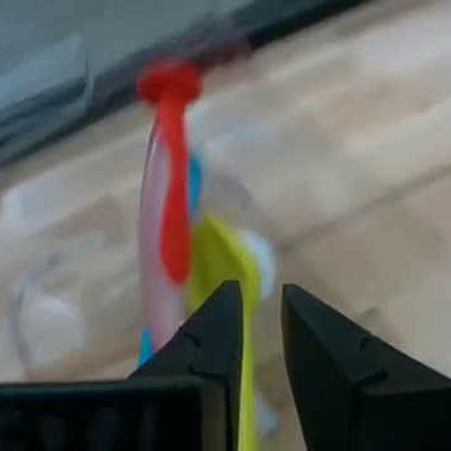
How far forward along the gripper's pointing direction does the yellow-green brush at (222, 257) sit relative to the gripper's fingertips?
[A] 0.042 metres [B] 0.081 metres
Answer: [A]
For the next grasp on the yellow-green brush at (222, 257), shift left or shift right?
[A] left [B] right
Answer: [A]
